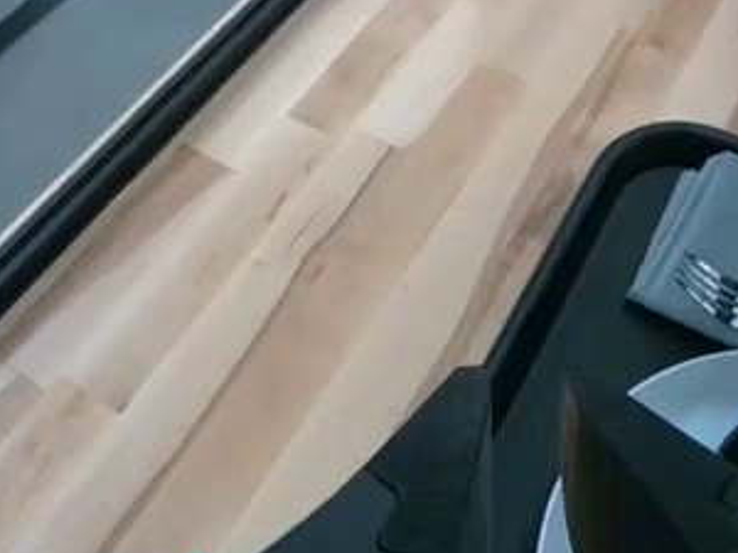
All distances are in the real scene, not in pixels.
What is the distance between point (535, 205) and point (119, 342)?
26.2 cm

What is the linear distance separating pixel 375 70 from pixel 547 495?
1.046 feet

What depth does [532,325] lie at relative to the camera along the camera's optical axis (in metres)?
0.446

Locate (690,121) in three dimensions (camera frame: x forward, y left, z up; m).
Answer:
(0.515, -0.216, 0.104)

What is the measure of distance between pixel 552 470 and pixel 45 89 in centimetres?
181.2

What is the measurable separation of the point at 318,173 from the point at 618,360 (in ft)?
0.731

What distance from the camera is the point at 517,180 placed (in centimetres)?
51.2

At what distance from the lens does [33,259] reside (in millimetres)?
489

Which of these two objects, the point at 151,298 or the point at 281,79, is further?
the point at 281,79

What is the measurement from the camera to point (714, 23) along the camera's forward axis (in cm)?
58.3

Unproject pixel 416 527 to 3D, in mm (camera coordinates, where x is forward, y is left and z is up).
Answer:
(64, -4, -20)

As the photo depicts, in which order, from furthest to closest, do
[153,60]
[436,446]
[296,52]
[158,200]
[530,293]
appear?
1. [153,60]
2. [296,52]
3. [158,200]
4. [530,293]
5. [436,446]

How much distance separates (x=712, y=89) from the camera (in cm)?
54.7

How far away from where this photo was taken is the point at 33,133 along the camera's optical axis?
6.078 ft

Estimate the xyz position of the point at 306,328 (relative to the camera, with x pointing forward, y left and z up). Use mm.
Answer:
(466, 35, -29)

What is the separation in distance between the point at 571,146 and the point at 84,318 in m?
0.322

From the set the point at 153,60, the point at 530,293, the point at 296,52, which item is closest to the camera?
the point at 530,293

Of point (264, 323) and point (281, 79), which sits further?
point (281, 79)

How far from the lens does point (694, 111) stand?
53.8 cm

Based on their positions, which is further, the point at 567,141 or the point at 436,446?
the point at 567,141

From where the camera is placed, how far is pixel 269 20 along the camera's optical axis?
23.39 inches

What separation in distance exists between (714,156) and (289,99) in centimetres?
28.9

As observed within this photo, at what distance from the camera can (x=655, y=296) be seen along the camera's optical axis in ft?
1.482
